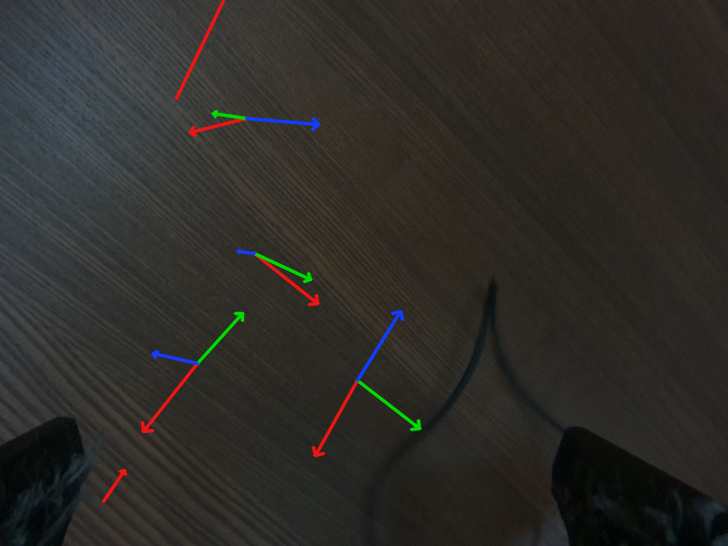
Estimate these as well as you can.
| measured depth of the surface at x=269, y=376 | 11.5 inches |
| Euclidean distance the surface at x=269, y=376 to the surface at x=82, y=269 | 4.8 inches |
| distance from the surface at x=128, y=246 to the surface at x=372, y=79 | 7.0 inches |
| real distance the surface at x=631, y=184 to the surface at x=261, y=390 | 12.3 inches |
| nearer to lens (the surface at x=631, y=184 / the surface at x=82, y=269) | the surface at x=82, y=269 |
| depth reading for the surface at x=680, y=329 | 16.2 inches |
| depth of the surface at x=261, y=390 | 11.4 inches |
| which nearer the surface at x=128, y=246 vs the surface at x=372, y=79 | the surface at x=128, y=246 |
